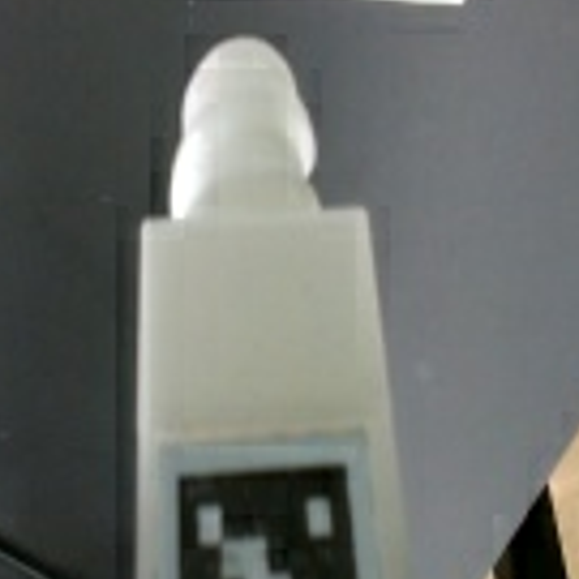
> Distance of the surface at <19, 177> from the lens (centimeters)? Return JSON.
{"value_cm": 23.9}
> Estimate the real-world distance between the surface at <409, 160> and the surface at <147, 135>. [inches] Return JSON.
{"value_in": 3.8}
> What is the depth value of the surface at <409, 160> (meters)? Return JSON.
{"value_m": 0.258}
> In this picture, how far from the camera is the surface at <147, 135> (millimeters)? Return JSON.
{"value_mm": 237}
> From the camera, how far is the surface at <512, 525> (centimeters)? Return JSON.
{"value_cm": 40.4}
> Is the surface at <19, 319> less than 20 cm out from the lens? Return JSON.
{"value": false}
